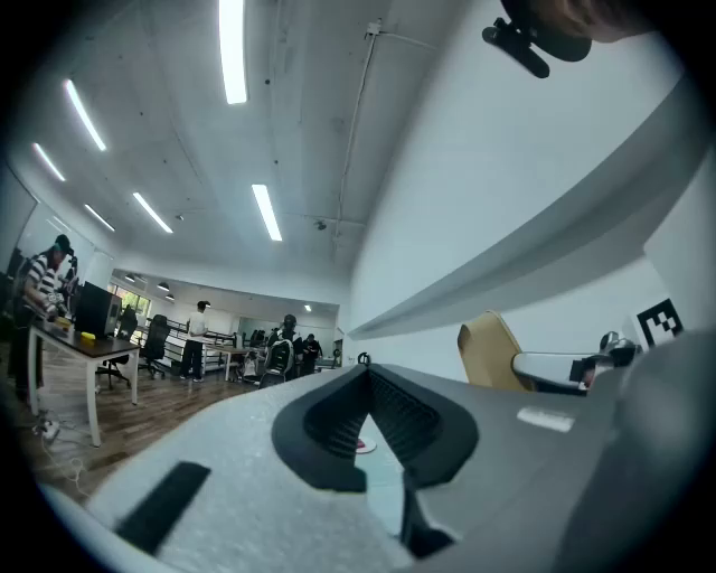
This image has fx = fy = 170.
Operator: Measure the surface at <324, 159> to the surface at <299, 198>, straight line. Use meters. Digits only.
Robot: 0.8
Operator: Compare the surface at <357, 144> with the surface at <324, 159>: which one is closer to the camera?
Robot: surface at <357, 144>
Operator: Please report the distance between the lens and the surface at <239, 388>. Use meters. Digits only.
Robot: 2.8
Operator: What depth does the camera see the surface at <404, 323> at? Use meters. Digits only.
Robot: 1.3
